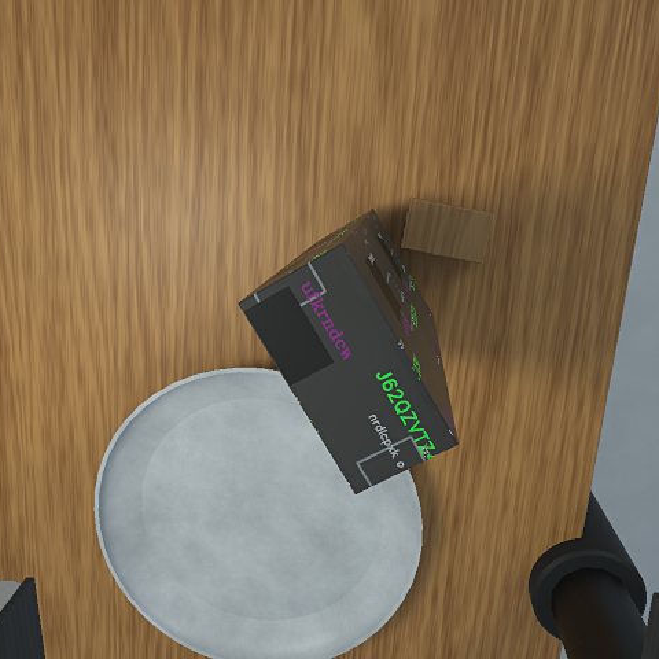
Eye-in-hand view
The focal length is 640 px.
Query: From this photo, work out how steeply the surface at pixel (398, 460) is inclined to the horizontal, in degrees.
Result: 0
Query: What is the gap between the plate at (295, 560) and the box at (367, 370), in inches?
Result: 1.7
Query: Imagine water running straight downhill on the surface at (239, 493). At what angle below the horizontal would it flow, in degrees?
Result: 0
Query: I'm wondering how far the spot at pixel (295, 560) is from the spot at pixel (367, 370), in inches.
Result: 13.8
